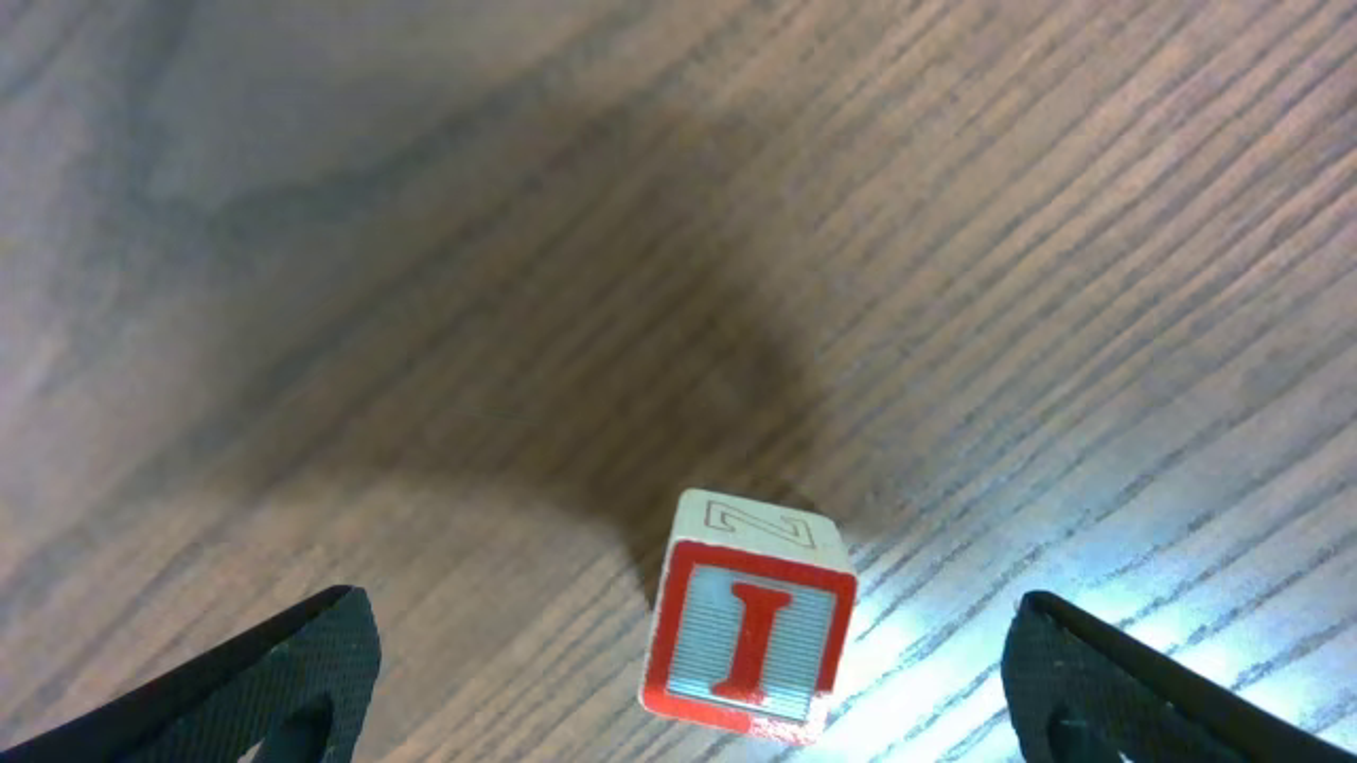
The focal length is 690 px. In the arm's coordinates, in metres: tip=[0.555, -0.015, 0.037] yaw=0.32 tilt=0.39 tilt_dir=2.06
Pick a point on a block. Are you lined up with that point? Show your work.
Block: at (755, 581)
Spot straight below the gripper: (682, 596)
Offset right in the image ≈ 0.011 m
Offset up in the image ≈ 0.003 m
Image right, in the arm's axes = (cos(yaw), sin(yaw)) = (cos(0.32), sin(0.32)) = (0.949, 0.315)
Image up, in the arm's axes = (-sin(yaw), cos(yaw)) = (-0.315, 0.949)
Move = offset right × image right + offset up × image up = 0.011 × (0.949, 0.315) + 0.003 × (-0.315, 0.949) = (0.009, 0.006) m
New position = tip + move = (0.555, -0.015) + (0.009, 0.006) = (0.564, -0.009) m
Distance to move = √(0.009² + 0.006²) = 0.011 m
Lined up (within 0.02 m)? 0.011 < 0.02, so yes
